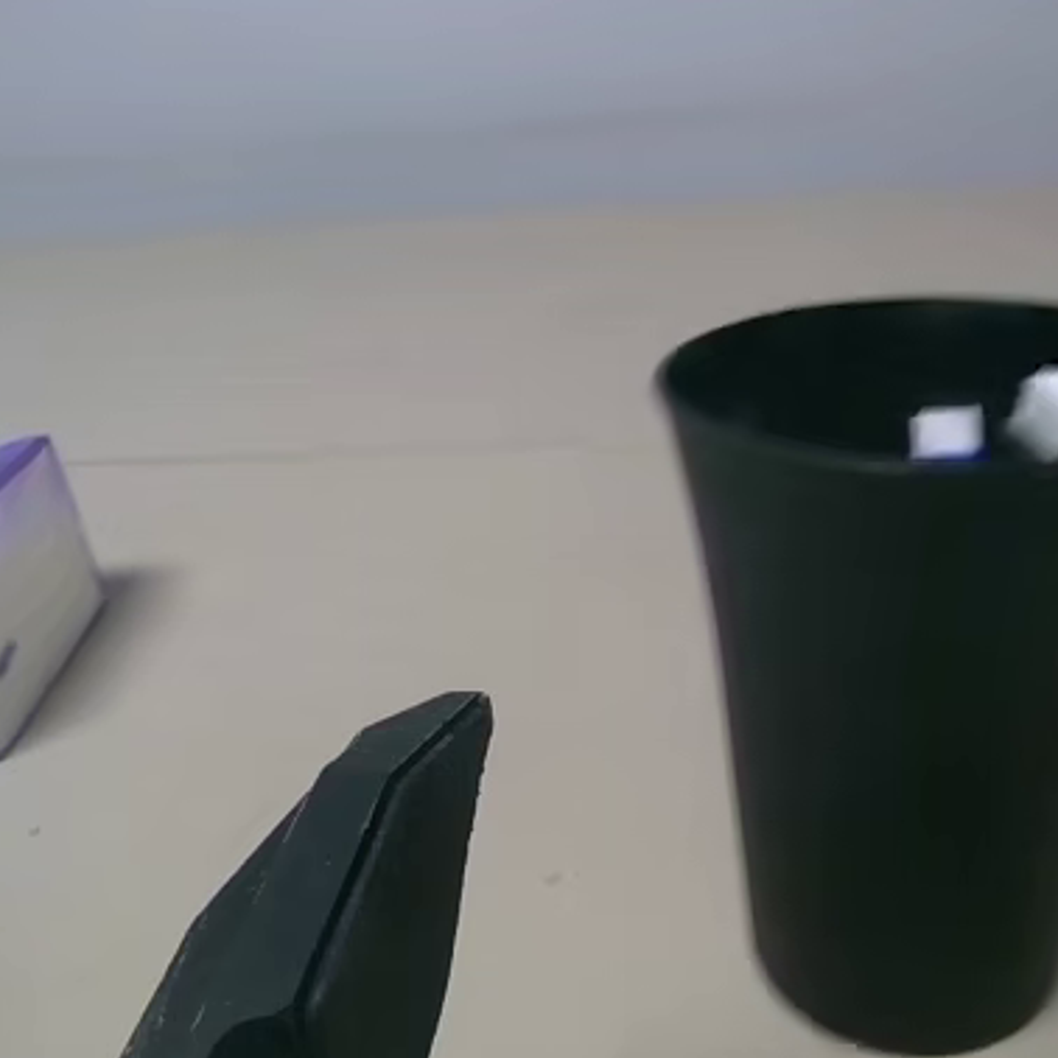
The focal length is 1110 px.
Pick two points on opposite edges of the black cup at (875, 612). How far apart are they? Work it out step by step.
Real span ≈ 12.9 cm
Edge pixels: (767, 967), (971, 300)
Span in pixels = √((971 - 767)² + (967 - 300)²) = 697 px
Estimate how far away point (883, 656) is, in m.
0.153
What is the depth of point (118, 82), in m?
1.219
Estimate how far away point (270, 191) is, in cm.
126.0
